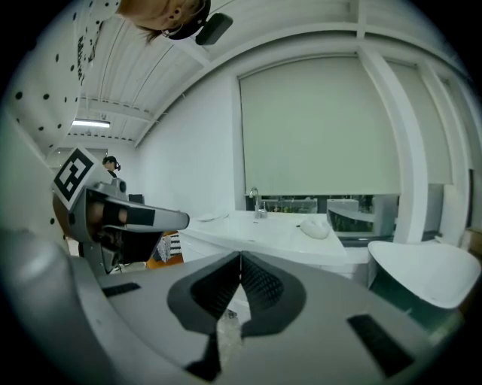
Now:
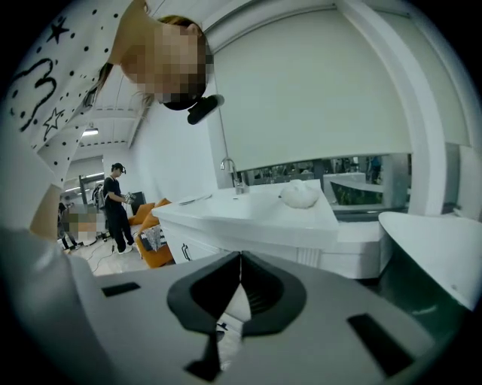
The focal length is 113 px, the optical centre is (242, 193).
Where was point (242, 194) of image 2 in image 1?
[261, 219]
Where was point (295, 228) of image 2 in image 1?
[324, 253]
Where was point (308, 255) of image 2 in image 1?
[325, 269]
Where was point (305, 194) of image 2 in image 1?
[321, 228]
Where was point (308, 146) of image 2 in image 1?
[318, 183]
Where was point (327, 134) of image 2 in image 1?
[334, 175]
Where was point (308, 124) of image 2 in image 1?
[320, 165]
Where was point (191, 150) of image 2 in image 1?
[211, 168]
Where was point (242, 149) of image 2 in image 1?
[260, 176]
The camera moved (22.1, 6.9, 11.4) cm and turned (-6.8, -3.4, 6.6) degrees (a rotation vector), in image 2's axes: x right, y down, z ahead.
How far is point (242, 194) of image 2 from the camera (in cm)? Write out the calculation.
In image 1: (261, 219)
Lens distortion: small
With the camera's turn undone = (261, 219) rotated by (6.8, 3.4, -6.6) degrees = (270, 203)
Disparity in x = 270 - 242 = 28 px
Pixels from centre = 270 - 242 = 28 px
Depth = (focal length * move right - pixels from centre * move ahead) / disparity = (113 * 22.1 - 28 * 11.4) / 28 = (2497.3 - 319.2) / 28 = 2178.1 / 28 = 77.8 cm
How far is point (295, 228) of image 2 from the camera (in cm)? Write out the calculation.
In image 1: (324, 253)
Lens distortion: too large to triangulate
Depth: about 21.0 cm
